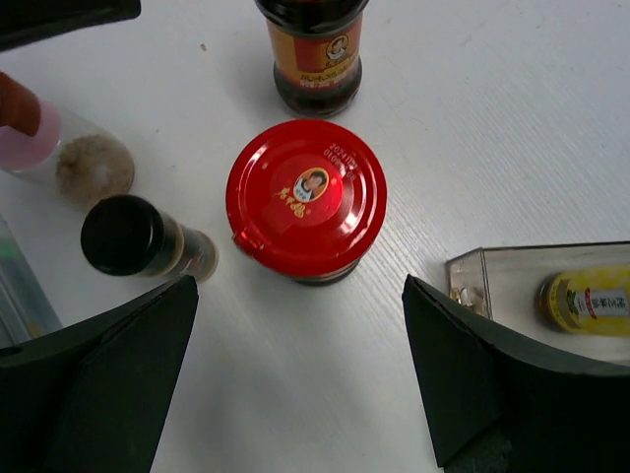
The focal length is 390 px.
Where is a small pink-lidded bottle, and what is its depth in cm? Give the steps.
Pixel: (55, 150)
Endpoints: (35, 182), (73, 114)
Size in pixels = √((73 − 35)² + (182 − 114)²) = 78 px
Physical size ≈ 4.9 cm
Depth = focal length × physical size ÷ size in pixels = 390 × 4.9 ÷ 78 = 24.5 cm
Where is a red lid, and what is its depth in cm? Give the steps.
Pixel: (307, 191)
Endpoints: (226, 198), (386, 198)
Size in pixels = 386 − 226 = 160 px
Physical size ≈ 6.4 cm
Depth = focal length × physical size ÷ size in pixels = 390 × 6.4 ÷ 160 = 15.6 cm
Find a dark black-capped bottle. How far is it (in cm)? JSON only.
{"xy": [313, 33], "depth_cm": 20.1}
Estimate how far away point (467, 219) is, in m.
0.285
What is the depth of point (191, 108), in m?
0.307
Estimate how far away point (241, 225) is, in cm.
15.3
